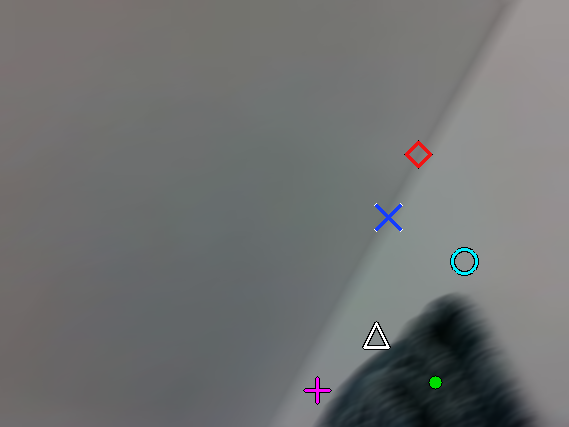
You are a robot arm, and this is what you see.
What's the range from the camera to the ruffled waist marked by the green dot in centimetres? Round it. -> That's 25 cm.
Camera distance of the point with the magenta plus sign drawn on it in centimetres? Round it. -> That's 43 cm.
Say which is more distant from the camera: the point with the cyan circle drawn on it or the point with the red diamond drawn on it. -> Probably the point with the red diamond drawn on it.
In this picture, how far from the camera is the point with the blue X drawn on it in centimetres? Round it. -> I'd estimate 45 cm.
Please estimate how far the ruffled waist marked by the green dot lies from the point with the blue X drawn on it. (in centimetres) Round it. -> It comes to 21 cm.
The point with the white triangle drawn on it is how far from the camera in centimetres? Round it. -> About 37 cm.
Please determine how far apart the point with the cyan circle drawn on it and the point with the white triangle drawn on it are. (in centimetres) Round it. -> 10 cm
